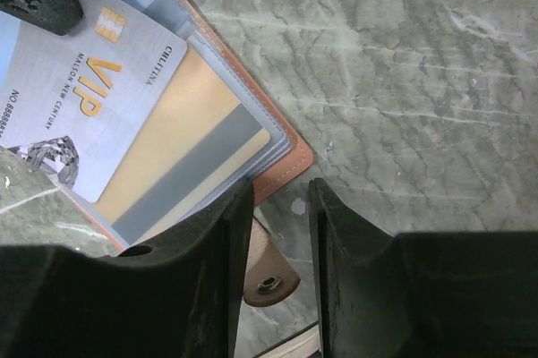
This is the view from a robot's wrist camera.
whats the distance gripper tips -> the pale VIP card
Approx. 9.0 centimeters.
